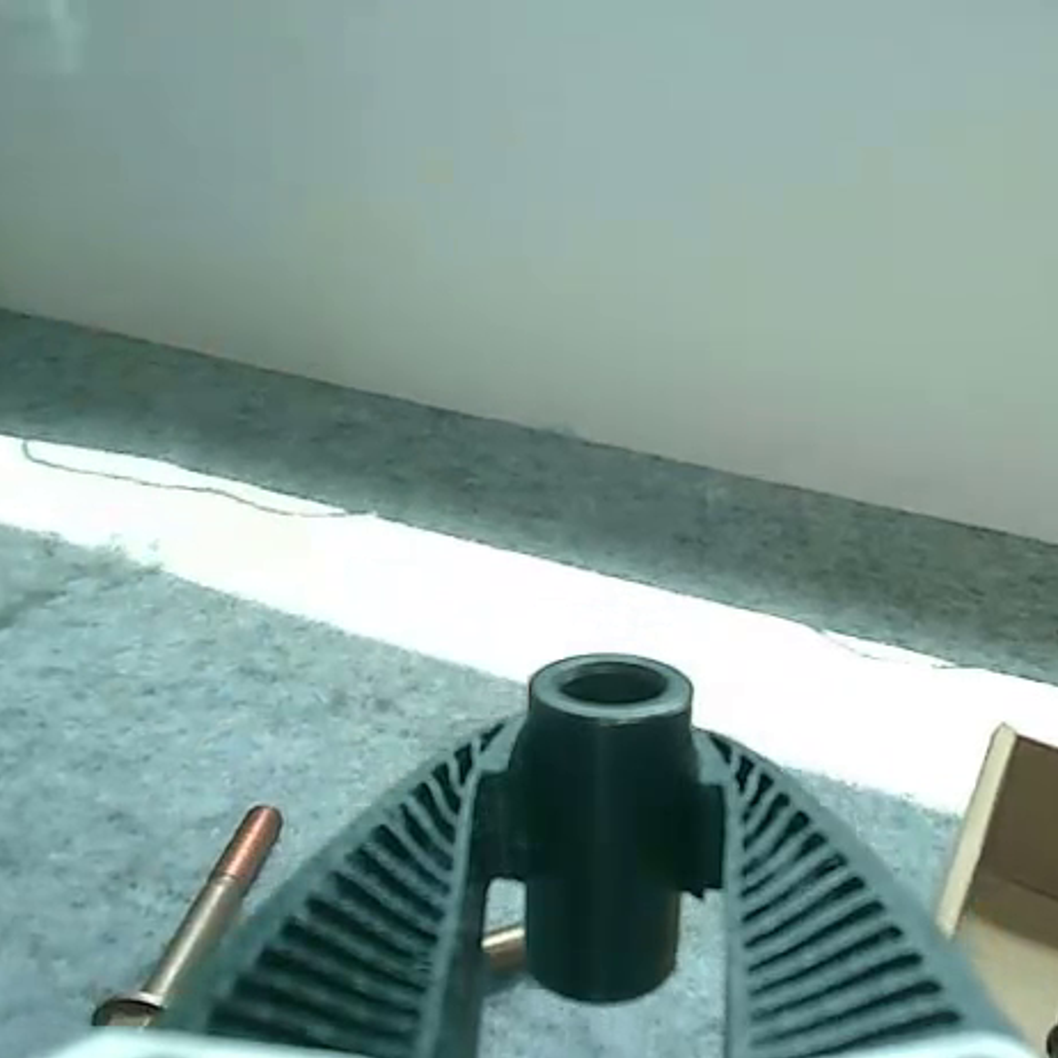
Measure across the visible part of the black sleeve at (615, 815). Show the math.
Actual size ≈ 4.0 cm
Edges: (585, 1002), (642, 658)
Apparent size = √((642 − 585)² + (1002 − 658)²) = 349 px
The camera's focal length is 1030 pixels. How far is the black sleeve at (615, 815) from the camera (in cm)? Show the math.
Depth = focal length × actual size ÷ apparent size = 1030 × 4.0 ÷ 349 = 11.8 cm
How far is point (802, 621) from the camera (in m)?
0.386
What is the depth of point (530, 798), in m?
0.117
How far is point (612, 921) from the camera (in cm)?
11.7
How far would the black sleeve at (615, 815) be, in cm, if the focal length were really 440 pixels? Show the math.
Depth = focal length × actual size ÷ apparent size = 440 × 4.0 ÷ 349 = 5.0 cm
